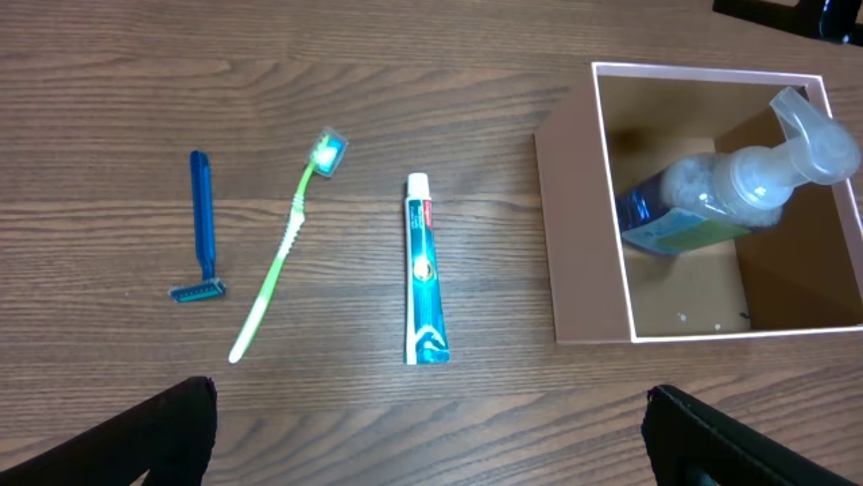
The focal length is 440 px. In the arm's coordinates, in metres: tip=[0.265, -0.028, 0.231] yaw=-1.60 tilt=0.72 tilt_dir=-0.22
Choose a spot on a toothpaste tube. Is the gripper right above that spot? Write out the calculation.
Toothpaste tube: pixel (426, 346)
Going straight down, the gripper lands at: (377, 366)
Gap right in the picture ~ 0.035 m
Gap up in the picture ~ 0.015 m
Picture right, in the arm's axes = (cos(yaw), sin(yaw)) = (cos(-1.60), sin(-1.60)) = (-0.029, -1.000)
Picture up, in the arm's axes = (-sin(yaw), cos(yaw)) = (1.000, -0.029)
Move = gap right * picture right + gap up * picture up = 0.035 * (-0.029, -1.000) + 0.015 * (1.000, -0.029) = (0.014, -0.035) m
New position = tip + move = (0.265, -0.028) + (0.014, -0.035) = (0.279, -0.063) m
Distance to move = sqrt(0.014**2 + (-0.035)**2) = 0.038 m
Lined up (within 0.02 m)? 0.038 >= 0.02, so no
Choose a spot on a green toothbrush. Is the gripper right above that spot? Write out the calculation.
Green toothbrush: pixel (328, 150)
Going straight down, the gripper lands at: (377, 366)
Gap right in the picture ~ -0.045 m
Gap up in the picture ~ 0.164 m
Picture right, in the arm's axes = (cos(yaw), sin(yaw)) = (cos(-1.60), sin(-1.60)) = (-0.029, -1.000)
Picture up, in the arm's axes = (-sin(yaw), cos(yaw)) = (1.000, -0.029)
Move = gap right * picture right + gap up * picture up = -0.045 * (-0.029, -1.000) + 0.164 * (1.000, -0.029) = (0.165, 0.040) m
New position = tip + move = (0.265, -0.028) + (0.165, 0.040) = (0.430, 0.012) m
Distance to move = sqrt(0.165**2 + 0.040**2) = 0.170 m
Lined up (within 0.02 m)? 0.170 >= 0.02, so no
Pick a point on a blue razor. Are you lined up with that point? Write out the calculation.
Blue razor: pixel (208, 289)
Going straight down, the gripper lands at: (377, 366)
Gap right in the picture ~ -0.121 m
Gap up in the picture ~ 0.053 m
Picture right, in the arm's axes = (cos(yaw), sin(yaw)) = (cos(-1.60), sin(-1.60)) = (-0.029, -1.000)
Picture up, in the arm's axes = (-sin(yaw), cos(yaw)) = (1.000, -0.029)
Move = gap right * picture right + gap up * picture up = -0.121 * (-0.029, -1.000) + 0.053 * (1.000, -0.029) = (0.057, 0.119) m
New position = tip + move = (0.265, -0.028) + (0.057, 0.119) = (0.322, 0.091) m
Distance to move = sqrt(0.057**2 + 0.119**2) = 0.132 m
Lined up (within 0.02 m)? 0.132 >= 0.02, so no
